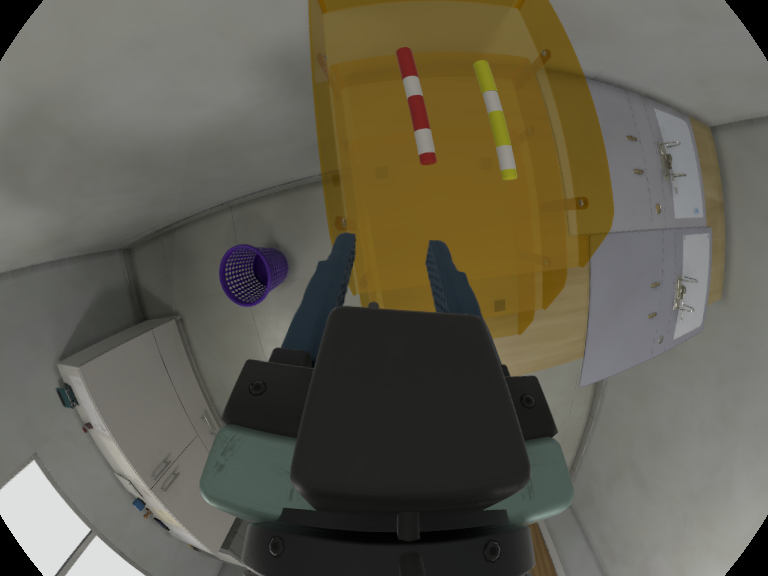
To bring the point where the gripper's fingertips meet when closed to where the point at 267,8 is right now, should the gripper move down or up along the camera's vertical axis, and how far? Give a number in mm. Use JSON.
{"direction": "up", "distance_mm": 306}

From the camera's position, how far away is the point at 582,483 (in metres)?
1.27

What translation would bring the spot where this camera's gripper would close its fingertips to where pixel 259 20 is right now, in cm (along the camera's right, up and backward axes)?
(-15.9, 30.7, -2.1)

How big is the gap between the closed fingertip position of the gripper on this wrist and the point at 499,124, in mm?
177

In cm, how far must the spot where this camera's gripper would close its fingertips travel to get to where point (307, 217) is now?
112.0

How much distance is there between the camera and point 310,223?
3.902 feet

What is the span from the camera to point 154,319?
134.6 centimetres

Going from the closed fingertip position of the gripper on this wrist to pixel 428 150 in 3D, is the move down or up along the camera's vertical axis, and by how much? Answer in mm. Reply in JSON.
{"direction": "up", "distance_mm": 101}

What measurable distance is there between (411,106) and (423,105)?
0.01 meters

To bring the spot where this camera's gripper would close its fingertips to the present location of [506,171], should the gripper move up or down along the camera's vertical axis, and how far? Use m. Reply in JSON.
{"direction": "up", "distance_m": 0.087}

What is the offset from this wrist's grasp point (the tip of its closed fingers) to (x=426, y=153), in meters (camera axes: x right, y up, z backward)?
(0.034, 0.098, -0.056)

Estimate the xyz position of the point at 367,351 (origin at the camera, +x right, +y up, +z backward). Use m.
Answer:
(-0.003, -0.010, -0.042)

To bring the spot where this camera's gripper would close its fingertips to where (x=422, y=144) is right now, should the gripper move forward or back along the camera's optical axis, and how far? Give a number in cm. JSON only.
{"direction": "forward", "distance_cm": 5.5}

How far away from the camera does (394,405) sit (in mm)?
34

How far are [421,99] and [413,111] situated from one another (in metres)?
0.02

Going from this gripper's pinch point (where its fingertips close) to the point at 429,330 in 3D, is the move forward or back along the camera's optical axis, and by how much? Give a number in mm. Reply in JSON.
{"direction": "back", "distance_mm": 120}

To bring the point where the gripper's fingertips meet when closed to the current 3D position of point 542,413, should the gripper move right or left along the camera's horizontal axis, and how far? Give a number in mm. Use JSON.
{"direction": "right", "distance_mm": 35}

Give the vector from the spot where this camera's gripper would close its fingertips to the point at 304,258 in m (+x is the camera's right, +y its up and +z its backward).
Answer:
(-0.379, 0.114, -1.058)

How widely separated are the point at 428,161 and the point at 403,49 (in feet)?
0.43

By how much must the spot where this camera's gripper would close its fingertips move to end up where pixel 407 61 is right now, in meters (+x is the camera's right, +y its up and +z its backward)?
(0.019, 0.200, -0.033)
